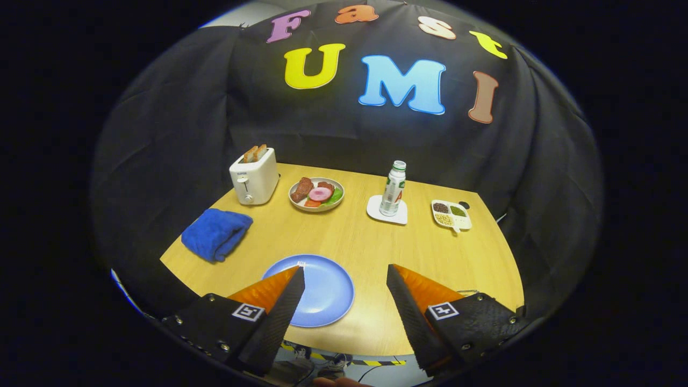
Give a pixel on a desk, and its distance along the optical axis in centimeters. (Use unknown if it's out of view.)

x=376, y=242, 47.3 centimeters

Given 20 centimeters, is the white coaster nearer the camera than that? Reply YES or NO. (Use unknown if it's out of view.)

NO

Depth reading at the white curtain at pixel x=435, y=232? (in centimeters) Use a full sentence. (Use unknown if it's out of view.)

unknown

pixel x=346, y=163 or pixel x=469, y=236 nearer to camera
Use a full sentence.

Comparing pixel x=346, y=163 with pixel x=469, y=236, the nearer to the camera is pixel x=469, y=236.

